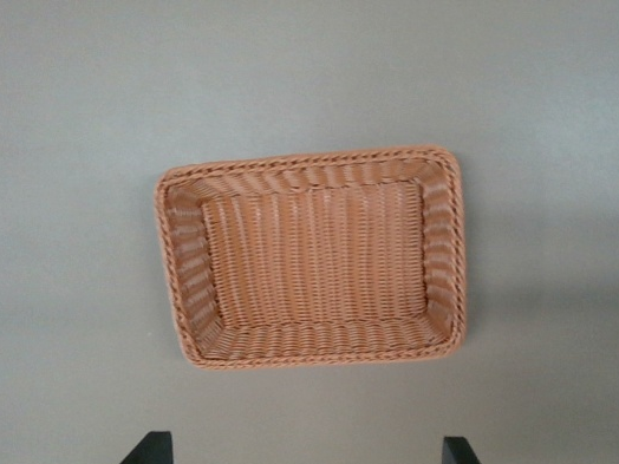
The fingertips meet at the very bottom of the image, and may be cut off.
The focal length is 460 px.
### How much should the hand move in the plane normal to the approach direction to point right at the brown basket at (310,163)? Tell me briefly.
It's 2.0 centimetres left and 16.9 centimetres up.

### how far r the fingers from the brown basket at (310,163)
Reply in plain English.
Straight-line range from the fingertips to the brown basket: 39.5 centimetres.

